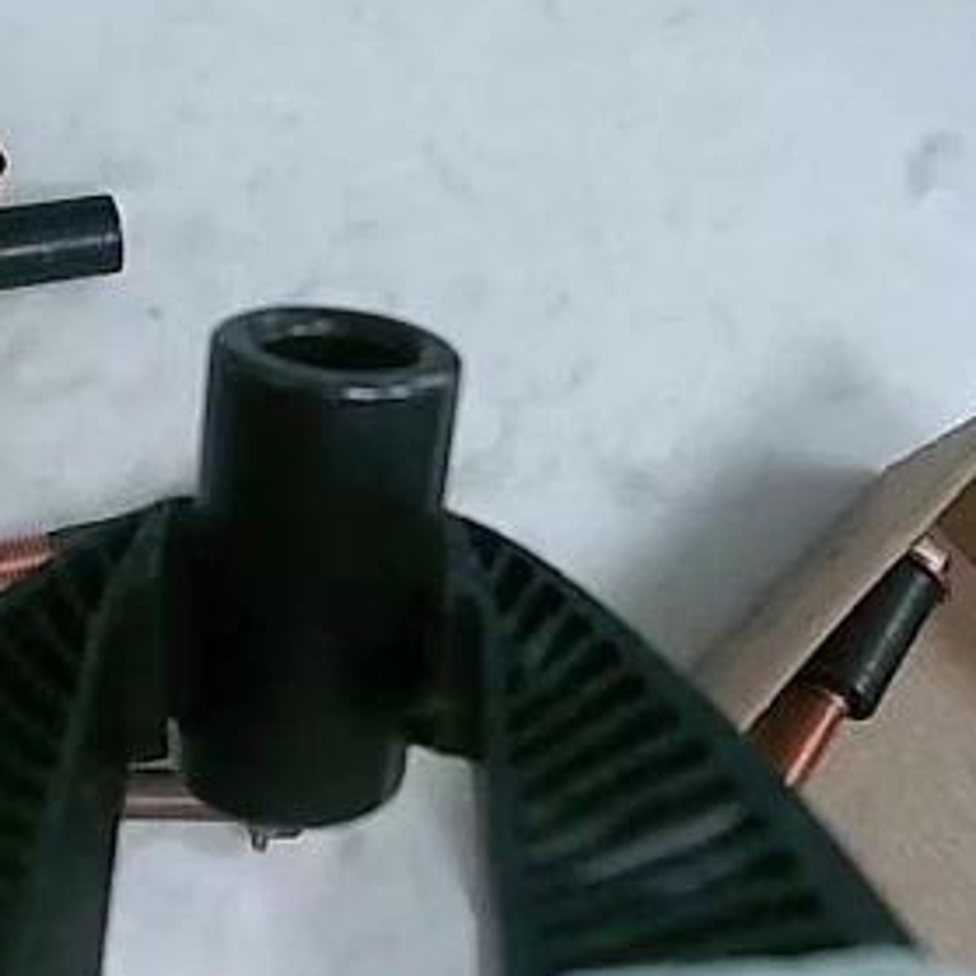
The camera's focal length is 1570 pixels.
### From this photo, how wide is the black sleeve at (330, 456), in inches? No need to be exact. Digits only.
1

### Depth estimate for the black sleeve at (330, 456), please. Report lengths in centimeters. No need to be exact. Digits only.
12

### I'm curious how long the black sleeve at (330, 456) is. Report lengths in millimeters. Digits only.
43

